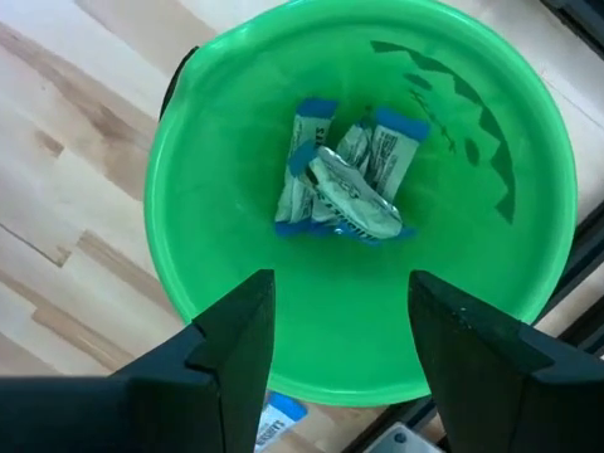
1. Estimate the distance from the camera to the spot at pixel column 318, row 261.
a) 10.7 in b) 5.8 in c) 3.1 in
a
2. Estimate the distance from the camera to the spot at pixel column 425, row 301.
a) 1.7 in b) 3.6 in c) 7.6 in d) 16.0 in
b
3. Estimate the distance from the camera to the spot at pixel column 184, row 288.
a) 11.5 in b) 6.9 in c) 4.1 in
b
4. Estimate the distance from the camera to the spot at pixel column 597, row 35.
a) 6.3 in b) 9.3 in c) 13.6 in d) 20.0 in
b
